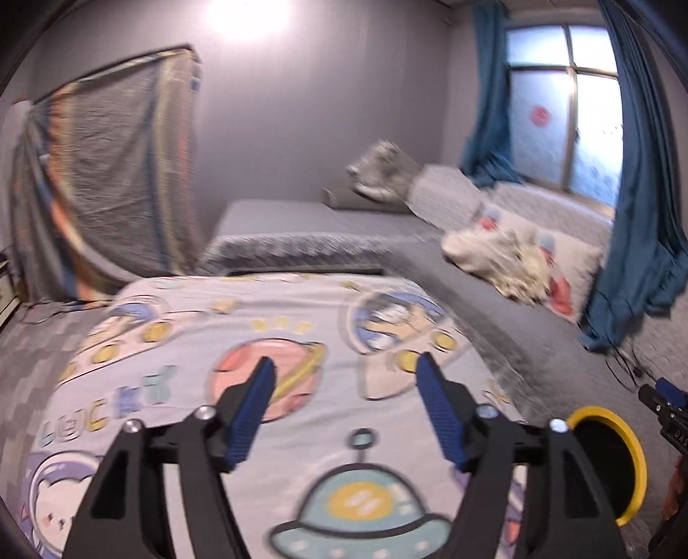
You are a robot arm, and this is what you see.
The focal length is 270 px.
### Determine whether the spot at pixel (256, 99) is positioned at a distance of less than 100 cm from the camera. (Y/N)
N

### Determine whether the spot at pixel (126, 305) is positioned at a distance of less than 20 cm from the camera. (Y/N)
N

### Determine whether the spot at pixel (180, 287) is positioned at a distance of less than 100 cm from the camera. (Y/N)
Y

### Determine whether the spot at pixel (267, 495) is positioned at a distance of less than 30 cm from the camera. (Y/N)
Y

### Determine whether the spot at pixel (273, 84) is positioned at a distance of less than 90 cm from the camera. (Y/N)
N

